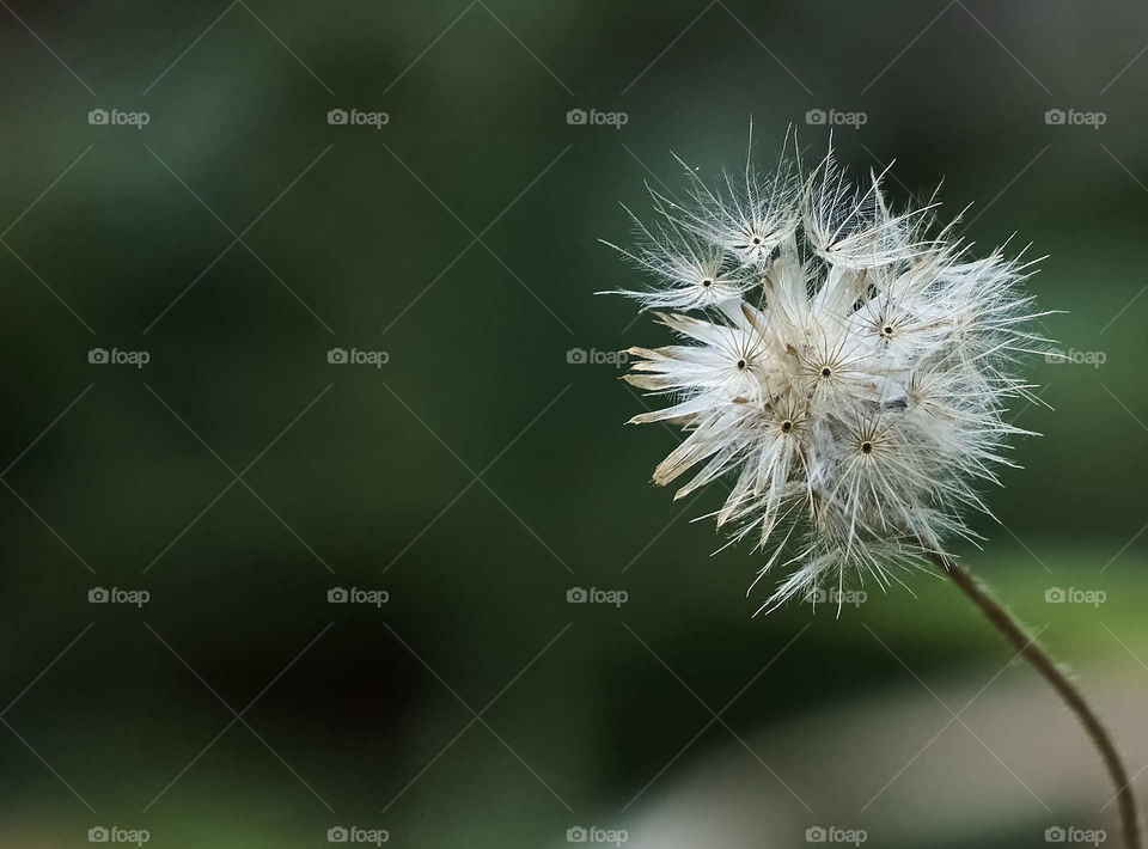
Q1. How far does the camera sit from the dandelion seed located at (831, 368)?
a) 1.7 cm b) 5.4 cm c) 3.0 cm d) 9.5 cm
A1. b)

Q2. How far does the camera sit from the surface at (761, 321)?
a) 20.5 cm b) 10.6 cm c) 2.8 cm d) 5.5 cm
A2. d)

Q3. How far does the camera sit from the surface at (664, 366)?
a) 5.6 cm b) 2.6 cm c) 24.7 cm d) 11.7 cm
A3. a)

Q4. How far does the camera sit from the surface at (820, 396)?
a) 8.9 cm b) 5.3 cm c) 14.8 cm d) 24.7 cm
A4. b)

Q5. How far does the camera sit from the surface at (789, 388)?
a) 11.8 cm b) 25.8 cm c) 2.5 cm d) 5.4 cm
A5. d)

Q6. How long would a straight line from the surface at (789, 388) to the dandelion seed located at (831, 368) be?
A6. 0.2 cm

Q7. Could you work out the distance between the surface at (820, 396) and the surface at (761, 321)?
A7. 0.5 cm

